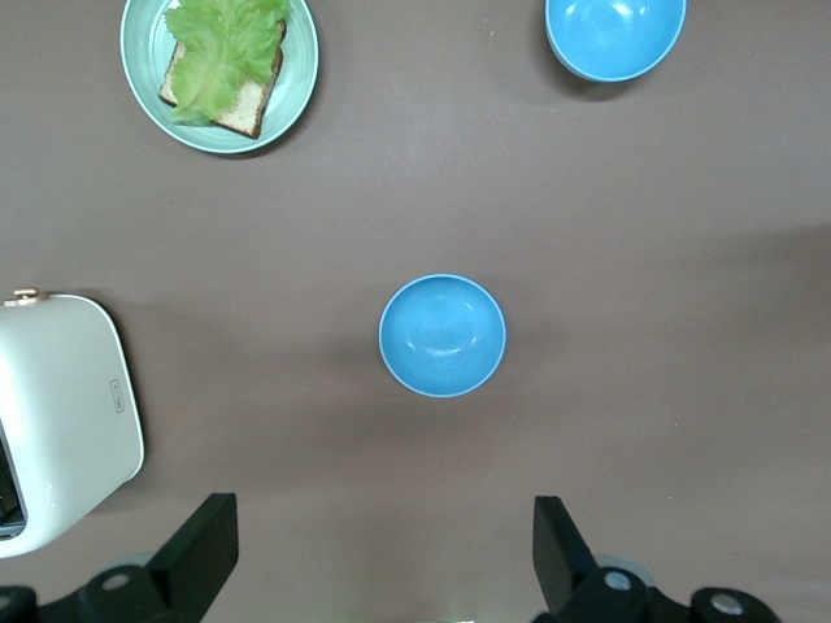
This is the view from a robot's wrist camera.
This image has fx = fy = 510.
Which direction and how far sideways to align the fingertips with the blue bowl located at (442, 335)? 35 millimetres right, more or less.
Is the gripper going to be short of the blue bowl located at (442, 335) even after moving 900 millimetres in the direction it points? no
